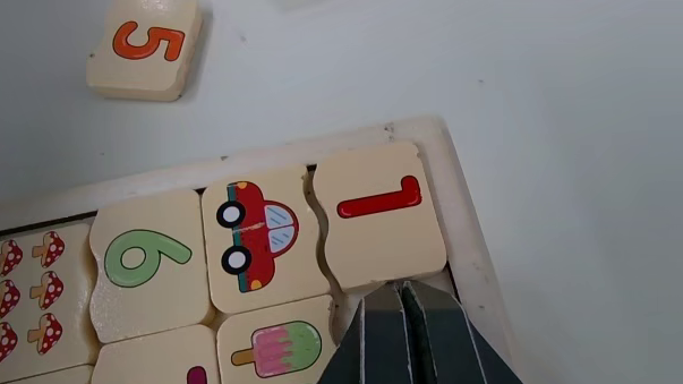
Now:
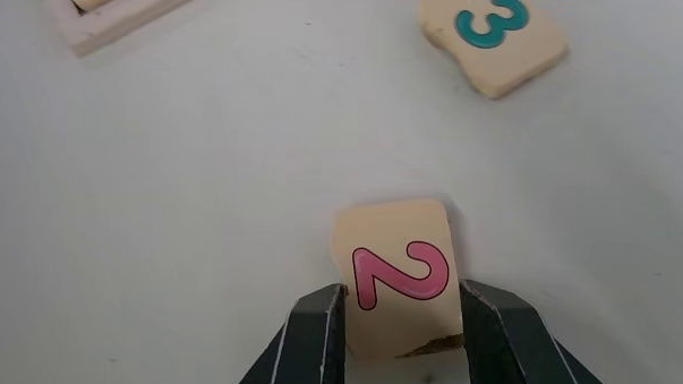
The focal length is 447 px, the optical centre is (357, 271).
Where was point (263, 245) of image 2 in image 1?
out of view
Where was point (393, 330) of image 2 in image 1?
out of view
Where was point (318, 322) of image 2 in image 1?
on the gripper
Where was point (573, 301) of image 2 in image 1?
out of view
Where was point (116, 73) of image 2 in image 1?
out of view
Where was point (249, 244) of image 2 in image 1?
out of view
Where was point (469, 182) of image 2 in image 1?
out of view
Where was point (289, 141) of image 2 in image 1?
out of view
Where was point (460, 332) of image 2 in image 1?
moved
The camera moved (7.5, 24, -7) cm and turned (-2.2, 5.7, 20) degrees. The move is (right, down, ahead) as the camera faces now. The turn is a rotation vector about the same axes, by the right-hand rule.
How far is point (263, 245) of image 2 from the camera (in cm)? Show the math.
Match in image 1: out of view, so can't triangulate
Estimated depth ≈ 11.2 cm
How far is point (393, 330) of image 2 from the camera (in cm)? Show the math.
Match in image 1: out of view, so can't triangulate
Estimated depth ≈ 9.7 cm
